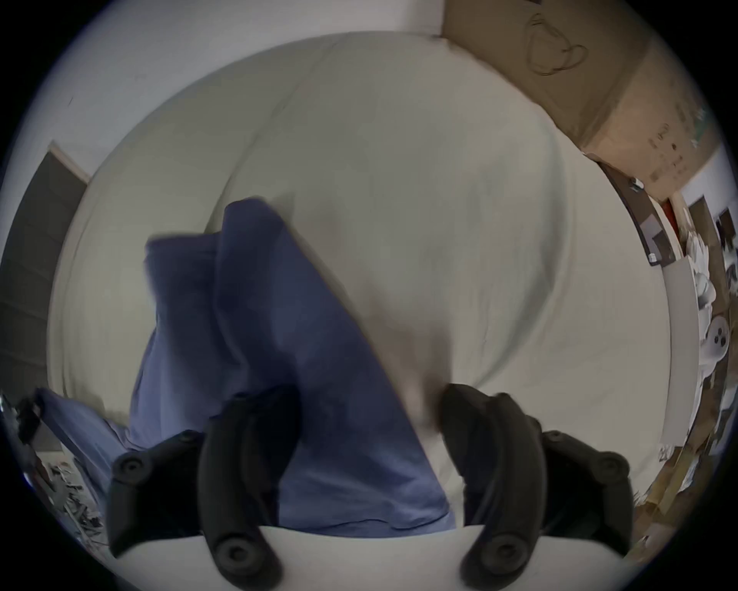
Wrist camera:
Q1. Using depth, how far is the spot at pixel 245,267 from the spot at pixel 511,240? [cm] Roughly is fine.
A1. ~15 cm

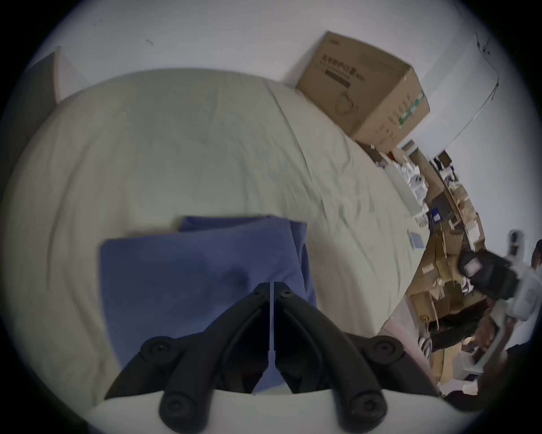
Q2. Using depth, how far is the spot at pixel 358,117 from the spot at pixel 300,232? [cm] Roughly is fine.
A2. ~69 cm

